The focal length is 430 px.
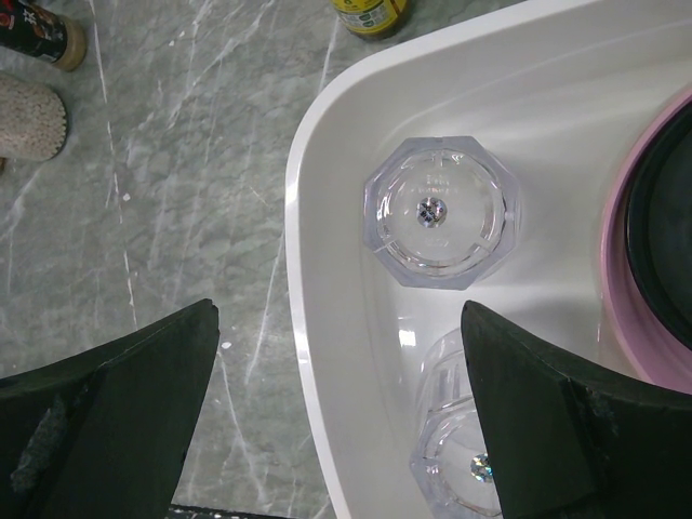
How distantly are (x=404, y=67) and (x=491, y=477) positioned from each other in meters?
0.18

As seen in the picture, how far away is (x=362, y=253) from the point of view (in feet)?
0.87

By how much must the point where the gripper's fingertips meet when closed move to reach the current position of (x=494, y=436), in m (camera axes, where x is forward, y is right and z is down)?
(-0.036, 0.043, 0.029)

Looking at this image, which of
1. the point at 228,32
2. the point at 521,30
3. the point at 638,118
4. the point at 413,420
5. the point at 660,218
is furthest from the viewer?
the point at 228,32

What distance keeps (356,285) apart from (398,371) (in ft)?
0.21

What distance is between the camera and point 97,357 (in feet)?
0.30

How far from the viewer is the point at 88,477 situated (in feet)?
0.26

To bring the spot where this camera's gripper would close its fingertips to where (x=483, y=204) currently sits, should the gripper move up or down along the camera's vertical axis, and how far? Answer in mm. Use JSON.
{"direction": "up", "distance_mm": 40}

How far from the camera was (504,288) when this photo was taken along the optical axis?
0.25m

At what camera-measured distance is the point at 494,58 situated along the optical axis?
191 mm

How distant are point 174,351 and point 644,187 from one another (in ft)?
0.70

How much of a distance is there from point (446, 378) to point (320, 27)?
0.757 feet

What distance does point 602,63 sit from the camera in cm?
20.6

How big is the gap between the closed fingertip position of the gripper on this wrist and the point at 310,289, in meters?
0.07

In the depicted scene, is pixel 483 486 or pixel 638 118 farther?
pixel 638 118

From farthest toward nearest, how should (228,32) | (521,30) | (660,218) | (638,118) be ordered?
(228,32)
(638,118)
(660,218)
(521,30)

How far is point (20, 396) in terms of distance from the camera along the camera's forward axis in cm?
6.5

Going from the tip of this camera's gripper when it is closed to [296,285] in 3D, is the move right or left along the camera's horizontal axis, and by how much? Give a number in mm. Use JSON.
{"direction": "left", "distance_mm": 23}

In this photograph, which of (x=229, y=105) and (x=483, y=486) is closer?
(x=483, y=486)

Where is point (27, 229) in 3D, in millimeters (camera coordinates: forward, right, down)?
(370, -288, -24)

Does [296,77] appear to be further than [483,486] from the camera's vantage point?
Yes

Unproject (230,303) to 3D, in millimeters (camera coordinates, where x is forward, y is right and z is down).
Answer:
(314, -92, 34)

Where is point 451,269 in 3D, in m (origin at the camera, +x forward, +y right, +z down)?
(0.176, 0.040, 0.005)

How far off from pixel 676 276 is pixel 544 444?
0.16m

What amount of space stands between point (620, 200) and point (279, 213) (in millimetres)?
203

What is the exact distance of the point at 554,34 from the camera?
17.7 cm

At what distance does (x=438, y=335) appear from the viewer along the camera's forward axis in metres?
0.27
